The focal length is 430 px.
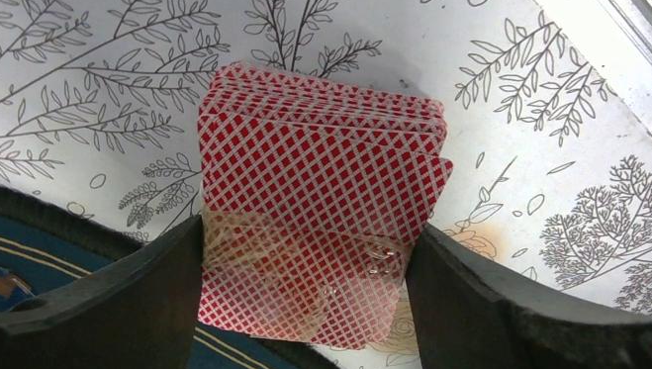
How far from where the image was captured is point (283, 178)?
116 millimetres

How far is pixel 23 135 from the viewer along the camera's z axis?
0.132m

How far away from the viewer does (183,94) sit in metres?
0.126

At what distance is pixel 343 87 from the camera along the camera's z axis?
0.121 metres

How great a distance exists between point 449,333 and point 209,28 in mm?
101

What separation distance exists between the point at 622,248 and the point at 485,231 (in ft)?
0.171

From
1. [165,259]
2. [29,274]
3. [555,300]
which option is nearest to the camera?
[555,300]

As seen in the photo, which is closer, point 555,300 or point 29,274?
point 555,300

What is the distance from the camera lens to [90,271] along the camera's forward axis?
158 mm

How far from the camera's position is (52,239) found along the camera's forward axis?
15.0 cm

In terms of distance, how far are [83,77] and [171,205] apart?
1.97 inches

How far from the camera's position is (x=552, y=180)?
0.143 m

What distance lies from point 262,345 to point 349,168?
0.104m

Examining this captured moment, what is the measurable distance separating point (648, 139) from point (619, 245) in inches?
1.72

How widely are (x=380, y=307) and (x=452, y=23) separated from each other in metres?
0.089

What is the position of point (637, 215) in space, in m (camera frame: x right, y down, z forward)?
(0.107, 0.010, 0.151)

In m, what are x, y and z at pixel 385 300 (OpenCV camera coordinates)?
(0.019, 0.037, 0.139)

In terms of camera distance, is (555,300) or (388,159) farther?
(388,159)

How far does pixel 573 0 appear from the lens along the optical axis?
4.83 inches

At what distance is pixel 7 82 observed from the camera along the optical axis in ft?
0.404

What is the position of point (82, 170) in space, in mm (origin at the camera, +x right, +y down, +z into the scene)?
(-82, -5, 140)

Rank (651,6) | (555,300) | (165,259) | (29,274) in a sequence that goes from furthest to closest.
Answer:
(29,274) → (651,6) → (165,259) → (555,300)

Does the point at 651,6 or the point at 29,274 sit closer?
the point at 651,6
